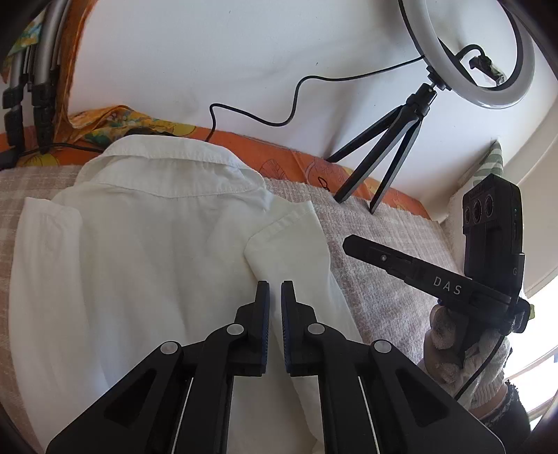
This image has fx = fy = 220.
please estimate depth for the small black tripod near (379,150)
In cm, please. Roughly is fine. Approximately 23 cm.
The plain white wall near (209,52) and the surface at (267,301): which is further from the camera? The plain white wall near (209,52).
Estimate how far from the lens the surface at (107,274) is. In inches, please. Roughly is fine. Approximately 3 in.
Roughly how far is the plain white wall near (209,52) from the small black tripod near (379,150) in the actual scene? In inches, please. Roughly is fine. Approximately 9 in.
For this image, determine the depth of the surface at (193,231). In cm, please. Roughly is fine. Approximately 13 cm.
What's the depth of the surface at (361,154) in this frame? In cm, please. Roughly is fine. Approximately 34 cm.
